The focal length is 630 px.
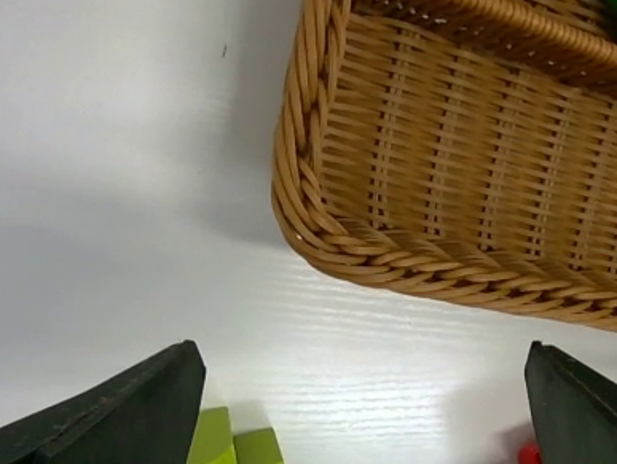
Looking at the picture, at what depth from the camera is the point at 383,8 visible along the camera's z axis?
0.827 ft

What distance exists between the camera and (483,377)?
312 millimetres

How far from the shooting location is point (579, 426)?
102mm

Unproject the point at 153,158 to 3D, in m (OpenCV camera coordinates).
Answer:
(-0.060, -0.029, 0.260)

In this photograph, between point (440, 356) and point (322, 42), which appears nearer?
point (322, 42)

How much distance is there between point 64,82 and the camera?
0.818ft

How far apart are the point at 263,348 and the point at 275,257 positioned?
0.042 meters

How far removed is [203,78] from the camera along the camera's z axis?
25.9 cm

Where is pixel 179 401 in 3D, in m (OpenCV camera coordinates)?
(-0.028, 0.037, 0.138)

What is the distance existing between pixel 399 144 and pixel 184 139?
0.292 ft

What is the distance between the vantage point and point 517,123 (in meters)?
0.282

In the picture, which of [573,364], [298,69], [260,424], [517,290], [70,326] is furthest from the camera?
[260,424]

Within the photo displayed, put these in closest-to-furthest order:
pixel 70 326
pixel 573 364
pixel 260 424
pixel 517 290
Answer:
pixel 573 364, pixel 517 290, pixel 70 326, pixel 260 424

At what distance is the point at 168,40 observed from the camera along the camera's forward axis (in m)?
0.253

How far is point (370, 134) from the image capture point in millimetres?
268

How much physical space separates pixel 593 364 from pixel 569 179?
0.108 metres

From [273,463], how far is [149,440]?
15.6 centimetres

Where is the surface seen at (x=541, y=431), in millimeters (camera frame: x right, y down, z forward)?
(51, 44, 130)

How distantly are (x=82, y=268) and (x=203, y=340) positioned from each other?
0.187 feet

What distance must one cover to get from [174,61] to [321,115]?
77 mm

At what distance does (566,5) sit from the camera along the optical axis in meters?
0.278

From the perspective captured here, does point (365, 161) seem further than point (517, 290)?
Yes

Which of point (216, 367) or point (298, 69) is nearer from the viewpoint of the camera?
point (298, 69)
